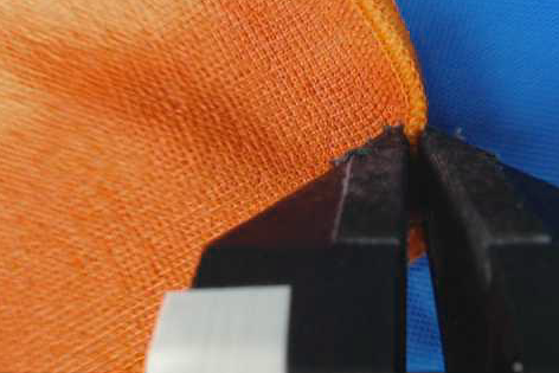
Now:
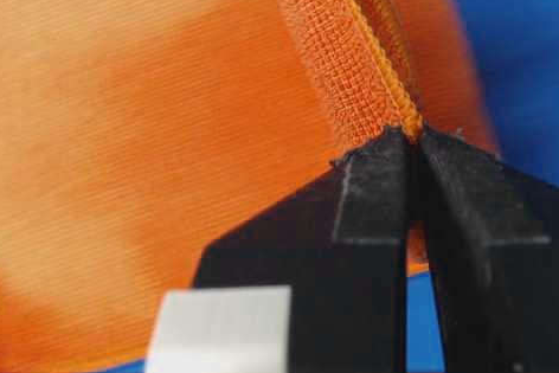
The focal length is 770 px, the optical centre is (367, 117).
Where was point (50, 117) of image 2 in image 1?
out of view
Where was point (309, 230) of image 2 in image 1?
on the gripper
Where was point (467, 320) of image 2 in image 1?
on the gripper
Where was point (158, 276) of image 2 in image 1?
out of view
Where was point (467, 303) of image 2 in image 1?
on the gripper
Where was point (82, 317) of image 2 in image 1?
out of view
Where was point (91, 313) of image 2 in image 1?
out of view
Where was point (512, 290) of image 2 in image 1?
on the gripper
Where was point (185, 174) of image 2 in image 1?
out of view
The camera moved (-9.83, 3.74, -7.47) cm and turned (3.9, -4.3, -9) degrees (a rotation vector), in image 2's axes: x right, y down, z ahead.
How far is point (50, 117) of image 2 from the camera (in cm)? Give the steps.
Same point in image 1: out of view, so can't triangulate
Depth ≈ 24.6 cm
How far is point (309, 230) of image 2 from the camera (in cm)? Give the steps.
Same point in image 1: it moves with the camera, so can't triangulate
Depth ≈ 9.2 cm
